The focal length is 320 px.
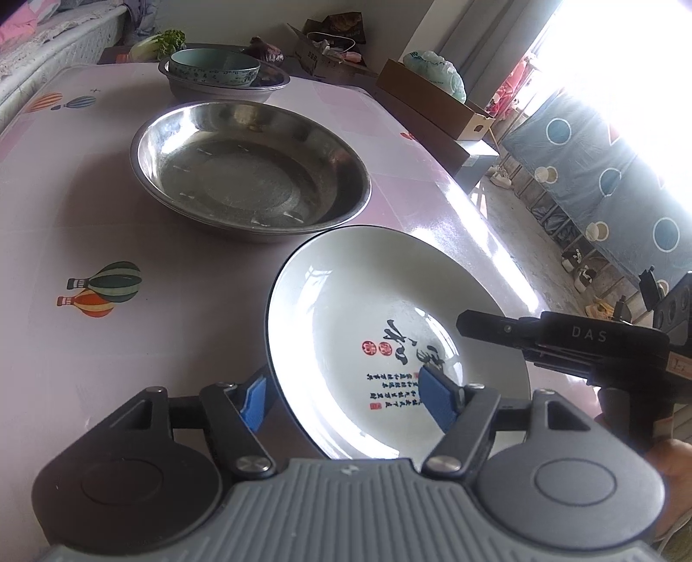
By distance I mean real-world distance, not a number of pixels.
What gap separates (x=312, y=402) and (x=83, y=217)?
0.201 m

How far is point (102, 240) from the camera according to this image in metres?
0.165

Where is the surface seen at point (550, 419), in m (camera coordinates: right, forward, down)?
(0.058, 0.075, 0.036)

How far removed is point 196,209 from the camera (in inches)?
8.25

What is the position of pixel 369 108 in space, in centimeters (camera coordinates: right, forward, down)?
(3.5, 51.1, -33.4)

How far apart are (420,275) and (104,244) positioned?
22.3cm

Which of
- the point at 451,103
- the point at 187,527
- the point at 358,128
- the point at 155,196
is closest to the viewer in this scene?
the point at 187,527

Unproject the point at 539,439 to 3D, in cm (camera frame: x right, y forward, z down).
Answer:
(4.5, 6.1, 3.4)

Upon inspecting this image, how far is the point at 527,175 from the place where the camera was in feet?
7.090

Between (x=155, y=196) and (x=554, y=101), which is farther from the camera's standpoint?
(x=554, y=101)

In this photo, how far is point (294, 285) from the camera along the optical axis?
17.6 centimetres

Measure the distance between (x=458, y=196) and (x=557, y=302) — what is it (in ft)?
4.887

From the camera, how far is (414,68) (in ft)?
3.157

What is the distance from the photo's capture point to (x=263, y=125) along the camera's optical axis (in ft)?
0.913

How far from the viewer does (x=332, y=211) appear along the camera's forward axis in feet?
0.849

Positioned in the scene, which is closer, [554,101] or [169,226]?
[169,226]

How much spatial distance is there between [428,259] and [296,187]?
13.0 centimetres

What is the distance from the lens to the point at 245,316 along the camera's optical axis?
18.3cm

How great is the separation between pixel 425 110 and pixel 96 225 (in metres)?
1.055

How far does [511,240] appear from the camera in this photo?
167.7cm

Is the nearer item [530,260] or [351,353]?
[351,353]

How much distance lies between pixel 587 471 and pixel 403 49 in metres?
1.726

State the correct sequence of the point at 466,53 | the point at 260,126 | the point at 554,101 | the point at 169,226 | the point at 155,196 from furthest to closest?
the point at 554,101 > the point at 466,53 > the point at 260,126 > the point at 169,226 > the point at 155,196
